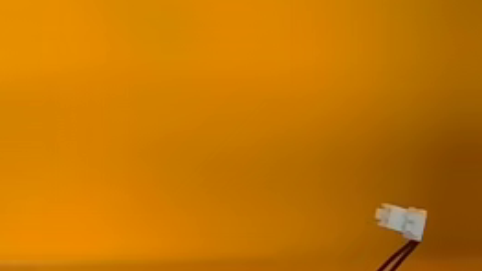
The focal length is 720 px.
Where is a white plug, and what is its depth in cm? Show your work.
Pixel: (407, 220)
Endpoints: (377, 218), (424, 226)
Size in pixels = √((424 − 377)² + (226 − 218)²) = 48 px
Physical size ≈ 1.3 cm
Depth = focal length × physical size / size in pixels = 720 × 1.3 / 48 = 19.5 cm
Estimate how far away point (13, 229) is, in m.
0.19
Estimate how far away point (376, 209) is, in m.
0.20
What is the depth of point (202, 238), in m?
0.20
